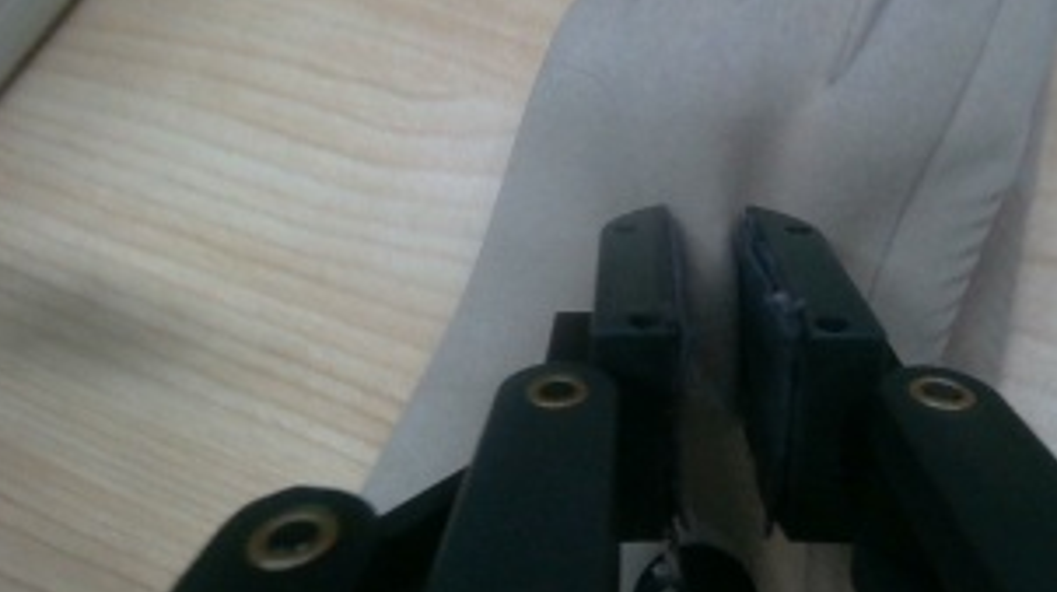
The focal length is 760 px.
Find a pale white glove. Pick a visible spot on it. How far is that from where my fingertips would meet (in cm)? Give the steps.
Where the fingertips would meet: pixel (688, 299), depth ≈ 11.2 cm
Pale white glove: pixel (796, 68), depth ≈ 10.2 cm
Forward = object depth - fingertip depth = 10.2 - 11.2 = -1.0 cm
Right of the fingertips ≈ 1.4 cm
Down from the fingertips ≈ -3.2 cm
Straight-line distance = √(forward² + right² + down²) = √((-1.0)² + 1.4² + (-3.2)²) = 3.6 cm
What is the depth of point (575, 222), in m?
0.110
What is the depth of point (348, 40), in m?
0.187
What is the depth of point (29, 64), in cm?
20.0
